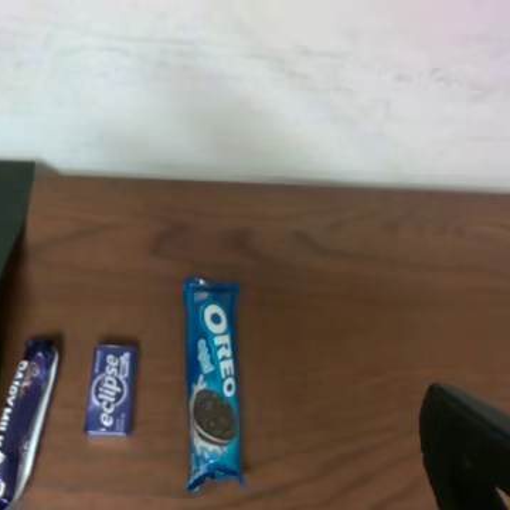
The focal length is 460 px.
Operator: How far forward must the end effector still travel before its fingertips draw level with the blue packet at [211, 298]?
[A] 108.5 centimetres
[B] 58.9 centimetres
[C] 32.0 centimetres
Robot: C
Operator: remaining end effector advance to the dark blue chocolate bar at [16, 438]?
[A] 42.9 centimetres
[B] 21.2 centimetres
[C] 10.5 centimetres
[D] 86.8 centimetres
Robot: B
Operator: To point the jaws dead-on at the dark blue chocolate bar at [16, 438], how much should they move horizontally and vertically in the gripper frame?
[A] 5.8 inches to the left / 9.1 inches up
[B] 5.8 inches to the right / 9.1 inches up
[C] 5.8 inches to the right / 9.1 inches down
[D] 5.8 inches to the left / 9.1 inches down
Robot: D
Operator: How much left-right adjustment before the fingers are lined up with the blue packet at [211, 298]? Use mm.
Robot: 19 millimetres to the right
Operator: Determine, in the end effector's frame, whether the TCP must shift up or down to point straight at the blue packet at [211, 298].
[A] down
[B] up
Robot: A
